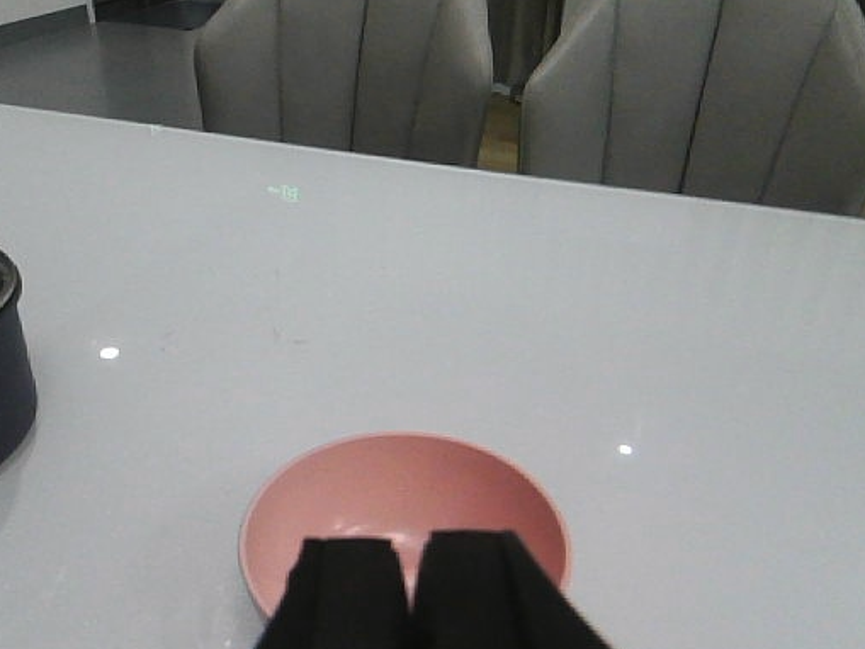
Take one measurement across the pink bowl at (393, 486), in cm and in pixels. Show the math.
True span ≈ 13.5 cm
Edge pixels: (242, 532), (548, 501)
Span in the image = √((548 - 242)² + (532 - 501)²) = 308 px
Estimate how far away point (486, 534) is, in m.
0.119
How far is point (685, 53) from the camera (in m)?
1.210
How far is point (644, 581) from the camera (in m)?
0.408
